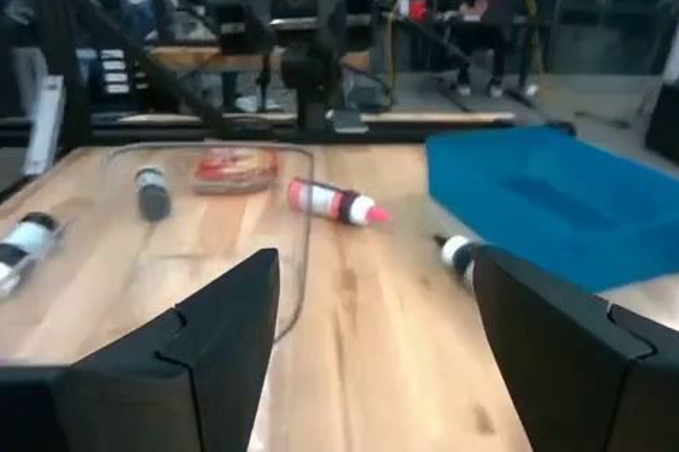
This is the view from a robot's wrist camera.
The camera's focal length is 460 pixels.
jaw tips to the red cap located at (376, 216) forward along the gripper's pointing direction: 340 mm
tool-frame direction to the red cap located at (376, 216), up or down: down
